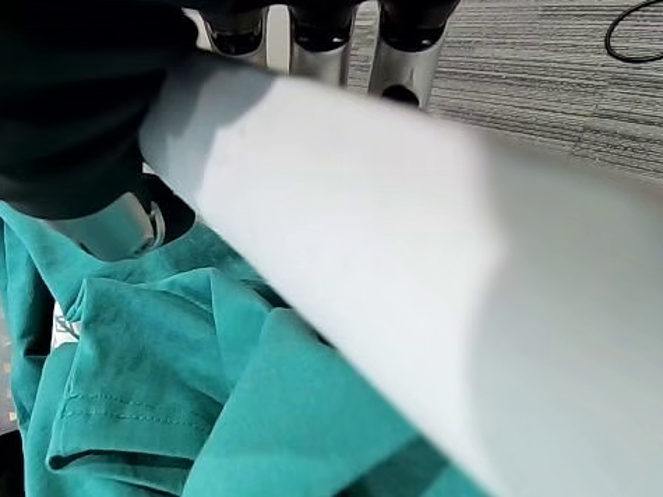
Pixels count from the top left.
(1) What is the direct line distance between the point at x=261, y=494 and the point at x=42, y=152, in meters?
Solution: roughly 0.068 m
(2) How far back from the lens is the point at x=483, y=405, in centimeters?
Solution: roughly 5.2 cm
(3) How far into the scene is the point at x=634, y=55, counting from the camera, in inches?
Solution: roughly 21.4 in
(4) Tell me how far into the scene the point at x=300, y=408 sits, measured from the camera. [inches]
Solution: roughly 3.3 in
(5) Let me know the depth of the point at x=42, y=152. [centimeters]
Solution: roughly 6.0 cm
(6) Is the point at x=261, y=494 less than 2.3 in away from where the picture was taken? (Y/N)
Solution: N
